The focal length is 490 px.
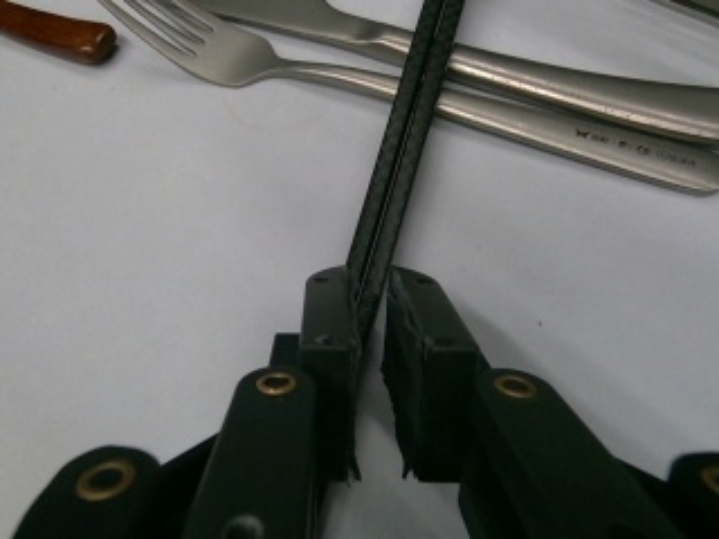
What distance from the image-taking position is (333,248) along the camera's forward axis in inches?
4.99

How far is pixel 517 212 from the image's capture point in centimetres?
13.0

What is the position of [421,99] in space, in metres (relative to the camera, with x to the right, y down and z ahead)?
(0.017, -0.048, 0.139)

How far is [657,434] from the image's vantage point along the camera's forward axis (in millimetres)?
107

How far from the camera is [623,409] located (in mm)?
109

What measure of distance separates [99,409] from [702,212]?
157 millimetres

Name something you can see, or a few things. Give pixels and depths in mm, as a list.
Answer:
- fork (472, 102): 142 mm
- black chopsticks (405, 135): 138 mm

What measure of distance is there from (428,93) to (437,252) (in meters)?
0.047

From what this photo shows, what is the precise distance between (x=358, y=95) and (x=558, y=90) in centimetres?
5.7

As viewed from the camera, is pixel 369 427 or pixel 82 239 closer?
pixel 369 427

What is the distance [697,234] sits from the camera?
124mm

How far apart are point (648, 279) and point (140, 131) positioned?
0.149 metres

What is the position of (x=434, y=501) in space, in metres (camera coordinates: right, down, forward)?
(0.016, 0.049, 0.104)

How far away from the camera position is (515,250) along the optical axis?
0.126m

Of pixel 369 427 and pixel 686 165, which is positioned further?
pixel 686 165

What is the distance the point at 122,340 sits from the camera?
0.124m

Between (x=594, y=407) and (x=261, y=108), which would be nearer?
(x=594, y=407)

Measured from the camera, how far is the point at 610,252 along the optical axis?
0.124 meters
